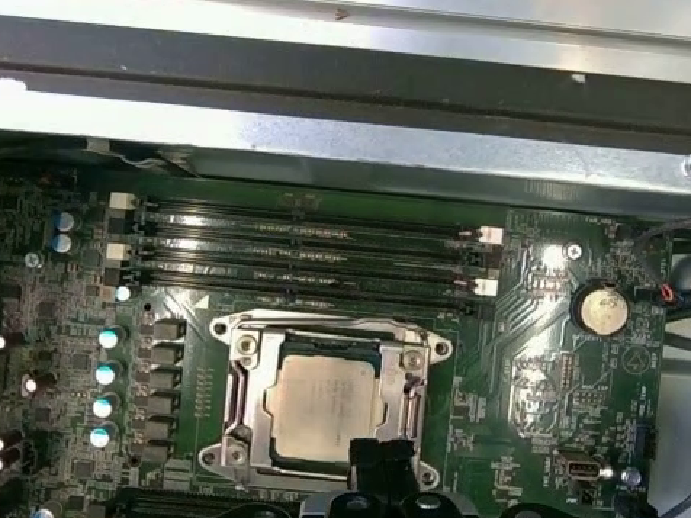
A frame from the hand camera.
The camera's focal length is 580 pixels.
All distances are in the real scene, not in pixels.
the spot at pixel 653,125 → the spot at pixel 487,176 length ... 2.9 cm
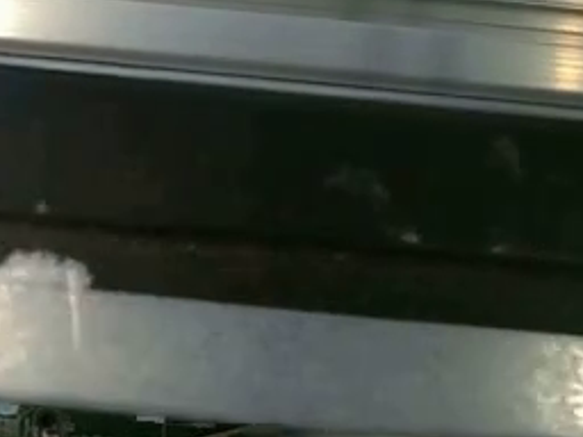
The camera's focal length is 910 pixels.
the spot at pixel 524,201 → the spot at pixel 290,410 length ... 1.8 cm
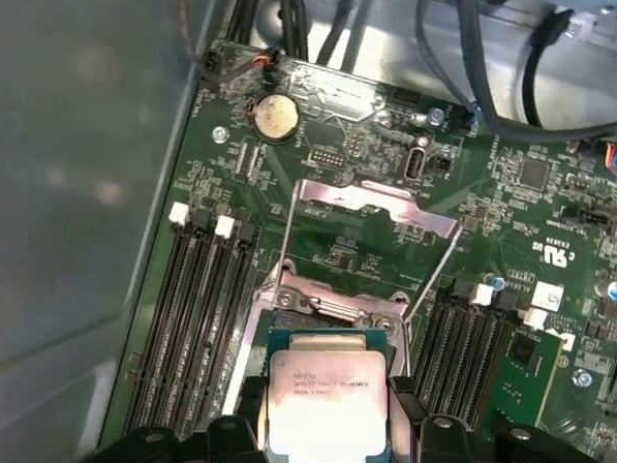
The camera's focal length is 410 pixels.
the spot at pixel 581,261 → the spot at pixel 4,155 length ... 22.3 cm
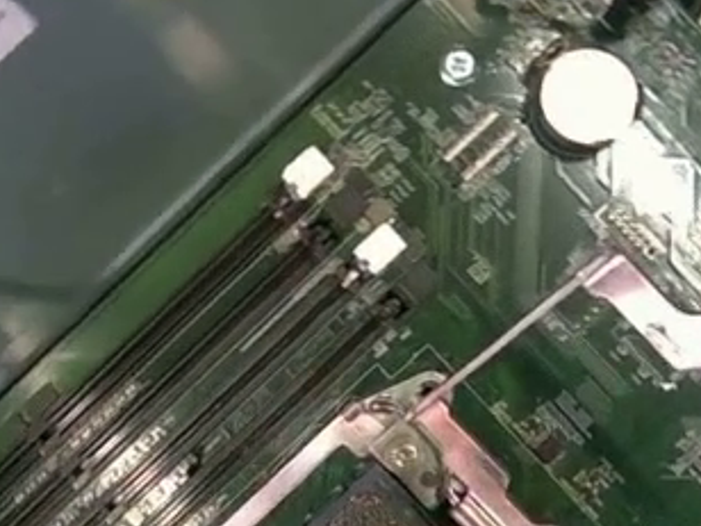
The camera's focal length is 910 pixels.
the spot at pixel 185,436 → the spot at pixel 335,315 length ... 4.1 cm
